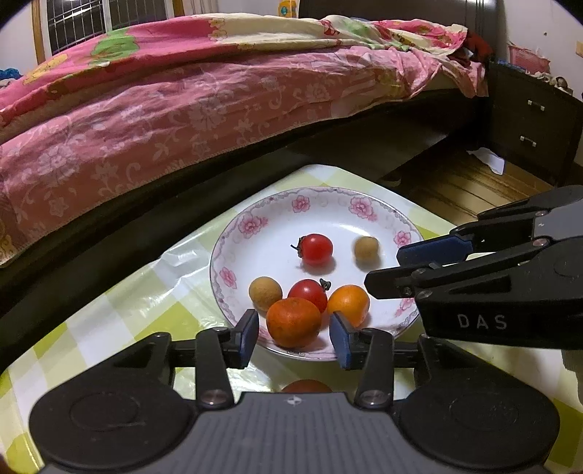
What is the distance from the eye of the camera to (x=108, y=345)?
0.190m

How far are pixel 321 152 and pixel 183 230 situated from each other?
0.726 feet

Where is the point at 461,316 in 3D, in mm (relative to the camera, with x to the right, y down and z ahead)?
(60, 23, 82)

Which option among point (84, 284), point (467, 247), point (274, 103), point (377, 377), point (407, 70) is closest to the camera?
point (377, 377)

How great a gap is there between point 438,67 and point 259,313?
635 millimetres

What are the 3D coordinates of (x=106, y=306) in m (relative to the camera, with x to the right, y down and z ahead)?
(-0.180, 0.052, 0.213)

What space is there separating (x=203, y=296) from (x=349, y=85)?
1.174 feet

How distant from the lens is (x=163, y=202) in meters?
0.250

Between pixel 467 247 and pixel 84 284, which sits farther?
pixel 84 284

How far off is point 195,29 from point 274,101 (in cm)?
16.8

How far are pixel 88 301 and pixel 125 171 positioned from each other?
0.140 metres

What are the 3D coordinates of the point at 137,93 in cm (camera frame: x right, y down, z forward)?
(-15.6, -15.9, 20.4)

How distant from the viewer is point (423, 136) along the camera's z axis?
0.600m

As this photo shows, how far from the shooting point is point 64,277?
196 mm

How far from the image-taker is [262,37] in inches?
11.62

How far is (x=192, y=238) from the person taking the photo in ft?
0.880

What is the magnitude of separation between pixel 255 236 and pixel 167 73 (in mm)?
209

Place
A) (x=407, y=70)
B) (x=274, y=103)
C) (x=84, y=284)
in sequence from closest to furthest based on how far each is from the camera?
(x=84, y=284)
(x=274, y=103)
(x=407, y=70)

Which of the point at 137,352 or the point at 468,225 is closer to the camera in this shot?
the point at 137,352

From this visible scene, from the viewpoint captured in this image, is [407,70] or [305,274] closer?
[305,274]

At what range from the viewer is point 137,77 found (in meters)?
0.209

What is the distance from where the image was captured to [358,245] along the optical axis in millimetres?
235

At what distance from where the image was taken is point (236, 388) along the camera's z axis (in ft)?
0.571
